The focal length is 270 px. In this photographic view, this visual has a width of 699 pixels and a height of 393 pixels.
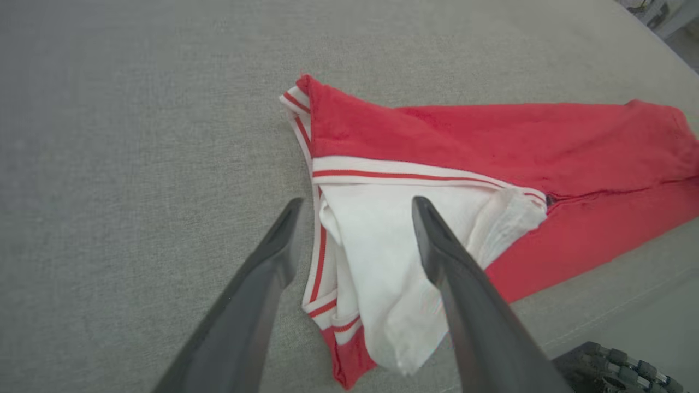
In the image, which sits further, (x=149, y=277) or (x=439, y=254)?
(x=149, y=277)

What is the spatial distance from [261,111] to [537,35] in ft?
1.112

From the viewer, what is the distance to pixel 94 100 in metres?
0.179

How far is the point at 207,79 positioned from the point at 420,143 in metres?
0.168

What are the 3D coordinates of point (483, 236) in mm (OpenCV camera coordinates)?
(92, 33, 181)

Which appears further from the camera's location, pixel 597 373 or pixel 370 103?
pixel 597 373

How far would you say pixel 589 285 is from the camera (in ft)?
0.639

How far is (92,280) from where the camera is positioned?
13.8 centimetres

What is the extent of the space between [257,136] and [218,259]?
0.086m

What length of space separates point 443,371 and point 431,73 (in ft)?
0.767

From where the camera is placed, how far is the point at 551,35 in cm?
32.2

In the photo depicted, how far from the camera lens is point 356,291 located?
15.3 cm

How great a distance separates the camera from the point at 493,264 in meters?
0.186

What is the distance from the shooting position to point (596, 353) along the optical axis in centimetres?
35.1

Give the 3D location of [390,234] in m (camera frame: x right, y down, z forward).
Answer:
(0.026, 0.030, 0.168)

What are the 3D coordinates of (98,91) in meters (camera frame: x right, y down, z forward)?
(-0.178, -0.068, 0.183)

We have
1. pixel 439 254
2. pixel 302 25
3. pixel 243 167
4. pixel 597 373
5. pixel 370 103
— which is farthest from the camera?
pixel 597 373

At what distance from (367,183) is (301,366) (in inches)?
4.52

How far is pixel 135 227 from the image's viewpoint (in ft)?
0.498

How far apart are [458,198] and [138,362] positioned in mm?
212

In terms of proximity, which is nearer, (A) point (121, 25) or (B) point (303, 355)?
(B) point (303, 355)

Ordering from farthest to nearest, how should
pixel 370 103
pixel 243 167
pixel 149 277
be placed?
1. pixel 370 103
2. pixel 243 167
3. pixel 149 277

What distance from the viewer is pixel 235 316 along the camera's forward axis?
6.3cm
